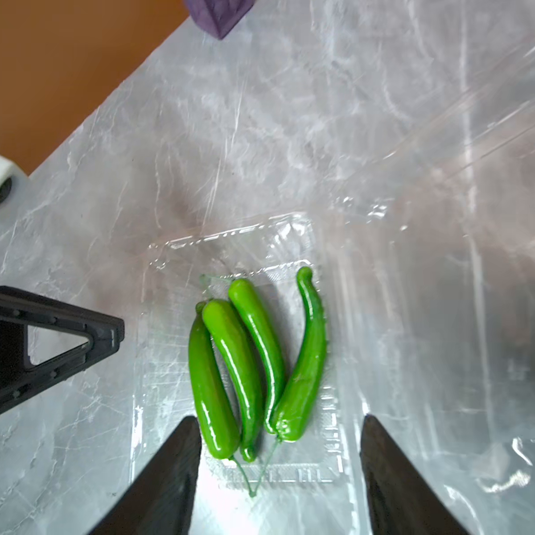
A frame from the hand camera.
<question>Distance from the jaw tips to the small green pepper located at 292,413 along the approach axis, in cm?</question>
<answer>6.5</answer>
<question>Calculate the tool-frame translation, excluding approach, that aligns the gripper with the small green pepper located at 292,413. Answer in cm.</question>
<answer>0.7 to the right, 7.3 down</answer>
